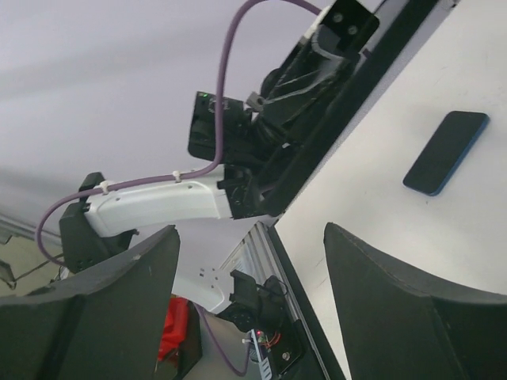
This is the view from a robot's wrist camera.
Please, the length of the phone at 456,134?
A. 31.3 cm
B. 6.8 cm
C. 67.5 cm
D. 14.5 cm
D
